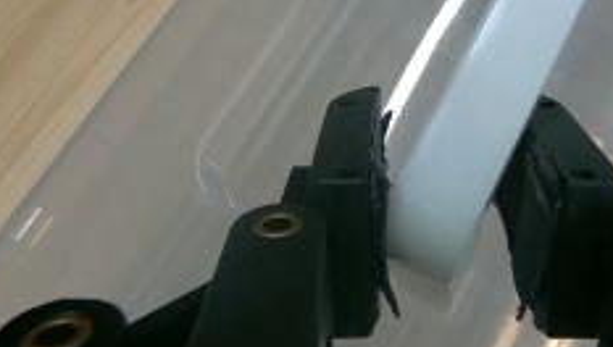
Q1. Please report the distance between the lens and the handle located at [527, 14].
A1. approximately 9.7 centimetres

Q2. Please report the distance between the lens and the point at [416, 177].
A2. approximately 9.4 centimetres

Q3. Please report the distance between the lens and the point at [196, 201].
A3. approximately 32.5 centimetres

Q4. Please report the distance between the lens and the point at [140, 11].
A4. approximately 35.4 centimetres

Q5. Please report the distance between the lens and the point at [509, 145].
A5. approximately 9.1 centimetres

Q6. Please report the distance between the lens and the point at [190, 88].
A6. approximately 34.0 centimetres

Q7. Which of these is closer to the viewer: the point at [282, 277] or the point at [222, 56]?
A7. the point at [282, 277]

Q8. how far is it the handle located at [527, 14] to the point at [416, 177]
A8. approximately 3.6 centimetres

